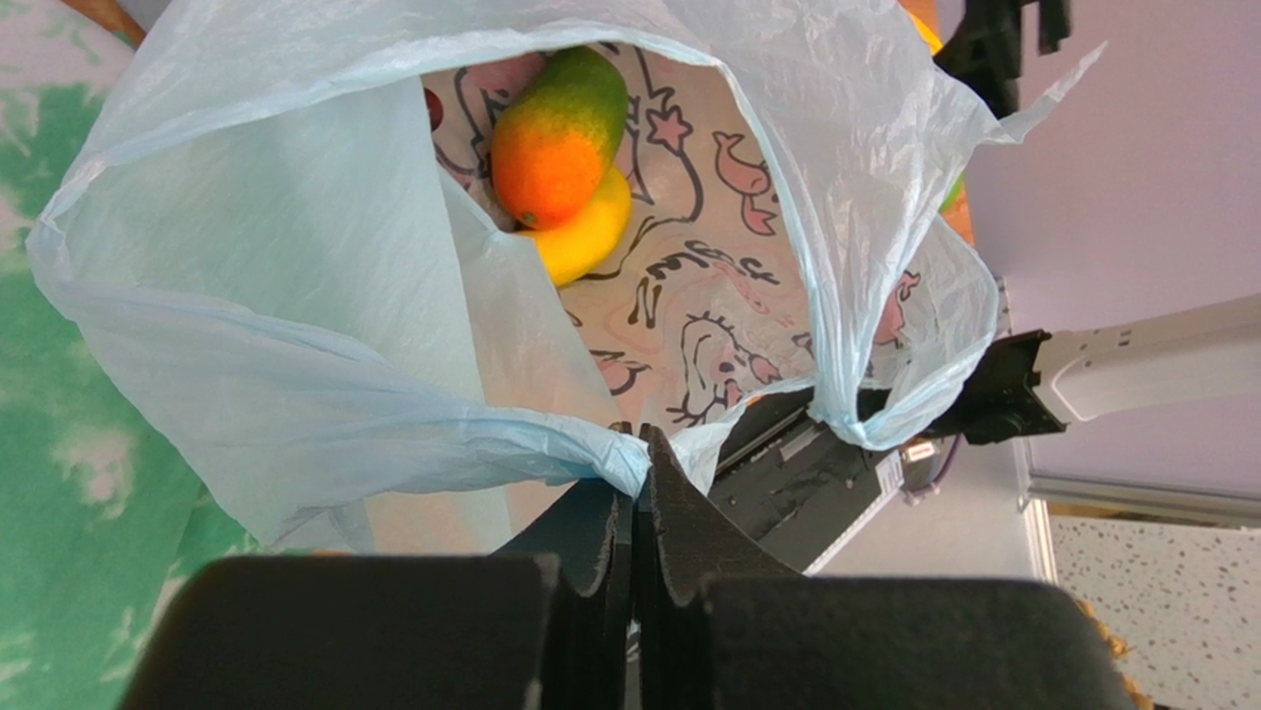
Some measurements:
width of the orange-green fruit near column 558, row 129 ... 5.8 cm
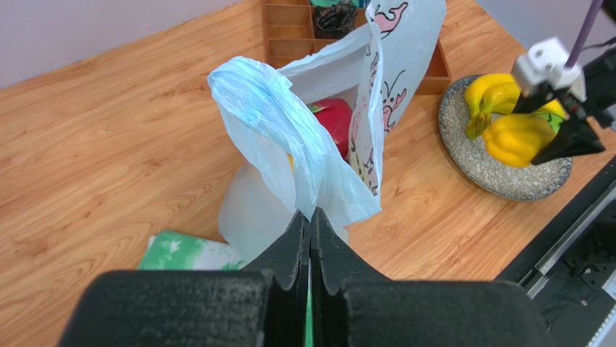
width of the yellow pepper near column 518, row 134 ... 7.0 cm
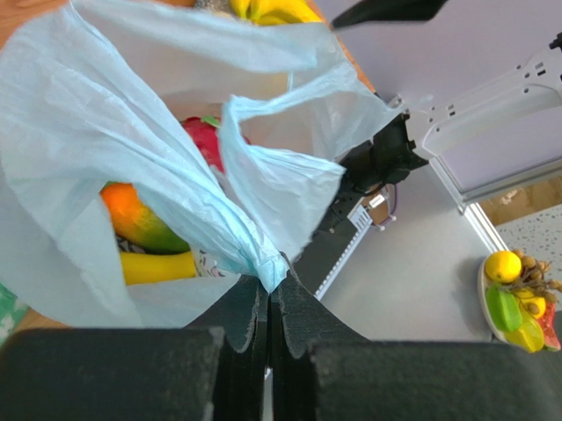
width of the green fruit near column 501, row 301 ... 6.1 cm
